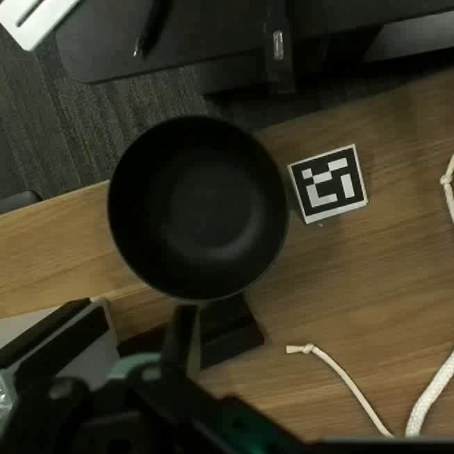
[INFO] the black pan near <197, 195> measured width (centimeters): 17
[INFO] sensor-to-black pan near <197, 195> distance (centimeters): 53
